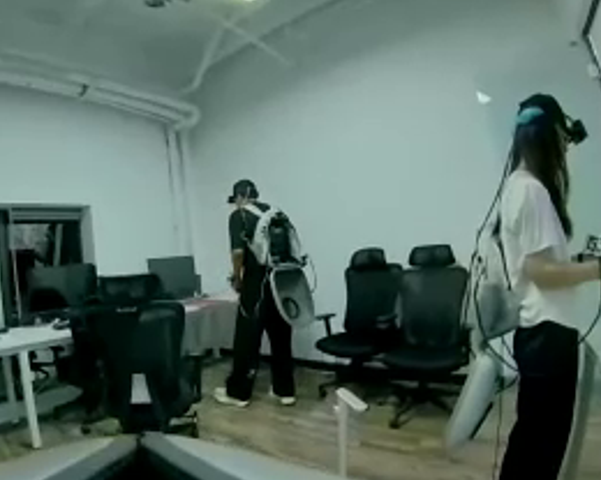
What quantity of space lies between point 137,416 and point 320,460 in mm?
1082

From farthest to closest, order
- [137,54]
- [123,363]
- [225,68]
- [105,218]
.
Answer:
[225,68] → [137,54] → [105,218] → [123,363]

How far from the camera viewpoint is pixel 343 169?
10.952 ft

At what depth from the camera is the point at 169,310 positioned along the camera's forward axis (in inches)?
60.56

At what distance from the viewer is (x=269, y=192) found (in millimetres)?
3682

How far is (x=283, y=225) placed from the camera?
108.08 inches

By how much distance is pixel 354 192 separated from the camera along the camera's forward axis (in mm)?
3296

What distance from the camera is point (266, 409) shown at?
258.1 cm

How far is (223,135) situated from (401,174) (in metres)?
1.97

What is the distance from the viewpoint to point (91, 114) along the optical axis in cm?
292.2

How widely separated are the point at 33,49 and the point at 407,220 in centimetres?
353.5

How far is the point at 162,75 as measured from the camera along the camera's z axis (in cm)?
360.7

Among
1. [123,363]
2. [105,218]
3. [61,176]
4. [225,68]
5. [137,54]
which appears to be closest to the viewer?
[123,363]

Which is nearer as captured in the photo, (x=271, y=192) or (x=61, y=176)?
(x=61, y=176)

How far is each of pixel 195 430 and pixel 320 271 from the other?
6.145 feet

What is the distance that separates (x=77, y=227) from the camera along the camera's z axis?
281.5 centimetres

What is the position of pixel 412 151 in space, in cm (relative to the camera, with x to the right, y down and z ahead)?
(93.8, -71.5, 306.1)

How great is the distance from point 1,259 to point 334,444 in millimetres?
2859

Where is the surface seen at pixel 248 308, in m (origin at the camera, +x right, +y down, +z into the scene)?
(-0.380, 0.526, 2.703)

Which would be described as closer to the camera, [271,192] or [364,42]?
[364,42]

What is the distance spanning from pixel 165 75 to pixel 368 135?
2.29 meters

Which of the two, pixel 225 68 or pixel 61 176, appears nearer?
pixel 61 176

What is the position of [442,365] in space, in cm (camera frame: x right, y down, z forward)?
(93.5, 75.9, 228.5)
